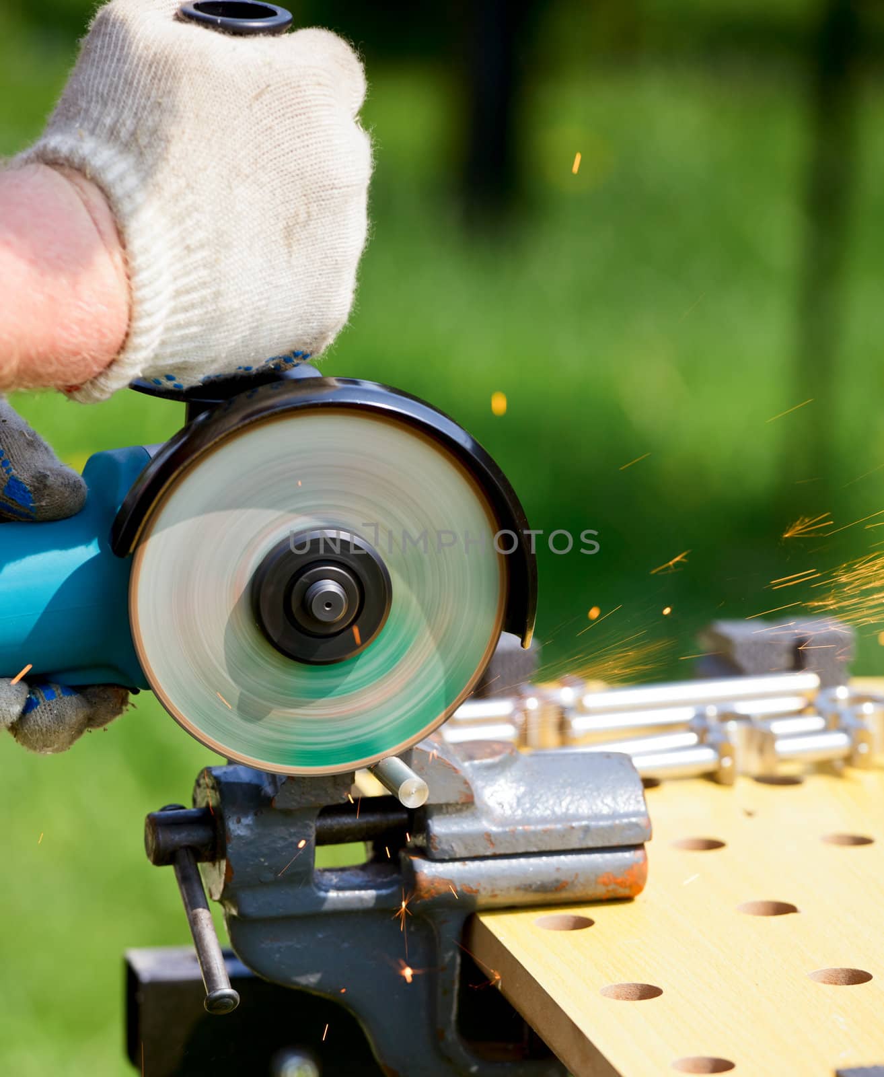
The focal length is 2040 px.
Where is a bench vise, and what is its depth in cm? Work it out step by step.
Position in the image: (401, 886)
Endpoints: (134, 993), (646, 838)
Span in pixels = √((646 - 134)² + (993 - 838)²) = 535 px
Physical span ≈ 18.4 cm
Depth = focal length × physical span / span in pixels = 2040 × 18.4 / 535 = 70.2 cm
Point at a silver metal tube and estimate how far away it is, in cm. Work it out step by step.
Position in the image: (701, 692)
Endpoints: (580, 703), (817, 682)
Span in pixels = √((817 - 580)² + (703 - 682)²) = 238 px
Physical span ≈ 9.7 cm
Depth = focal length × physical span / span in pixels = 2040 × 9.7 / 238 = 83.1 cm
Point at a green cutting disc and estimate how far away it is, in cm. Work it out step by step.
Position in the image: (274, 509)
Endpoints: (159, 696), (475, 486)
Span in pixels = √((475 - 159)² + (696 - 486)²) = 379 px
Physical span ≈ 12.2 cm
Depth = focal length × physical span / span in pixels = 2040 × 12.2 / 379 = 65.7 cm
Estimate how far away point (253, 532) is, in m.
0.652
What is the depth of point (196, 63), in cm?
61.5
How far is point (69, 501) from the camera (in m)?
0.673
